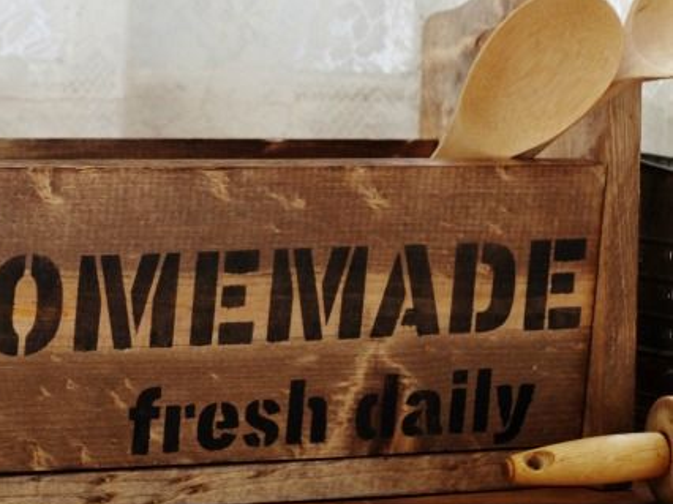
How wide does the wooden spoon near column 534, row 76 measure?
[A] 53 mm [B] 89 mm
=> A
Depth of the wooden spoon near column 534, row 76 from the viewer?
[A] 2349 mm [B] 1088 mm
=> B
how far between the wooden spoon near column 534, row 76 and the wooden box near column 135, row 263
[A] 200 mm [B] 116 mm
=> A
